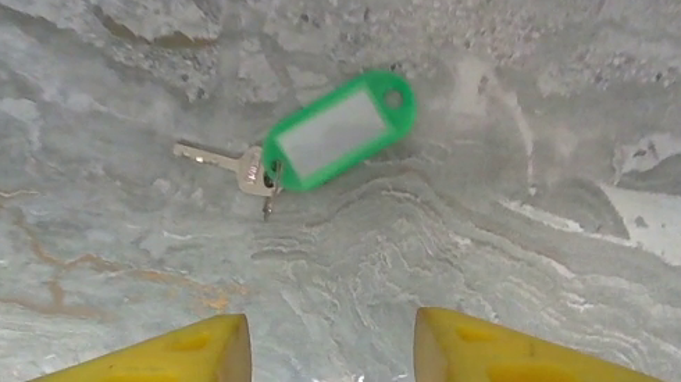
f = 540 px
The longest side of the green tag near x=363, y=117 is approximately 5.0 centimeters.
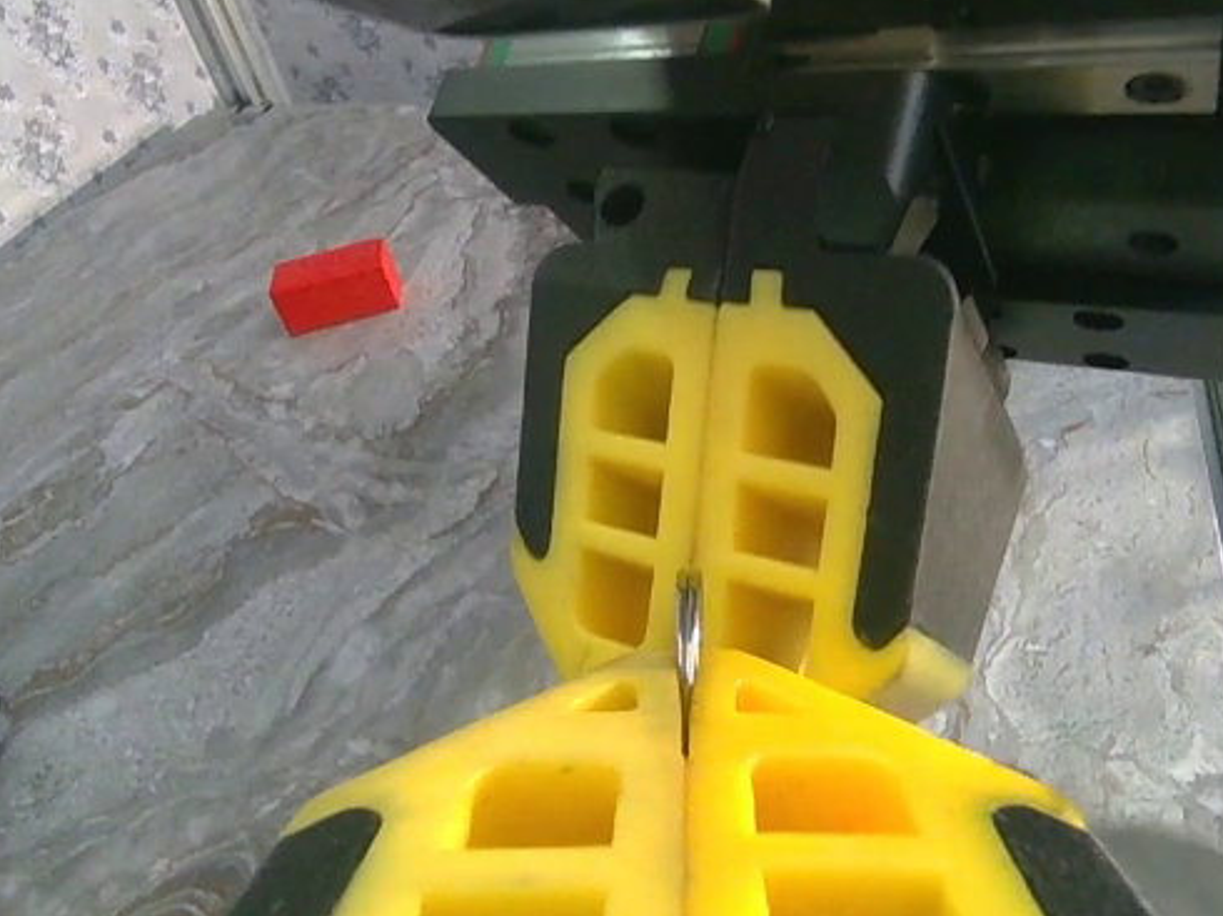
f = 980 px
The longest side of the red block near x=345, y=283 is approximately 6.5 centimeters.
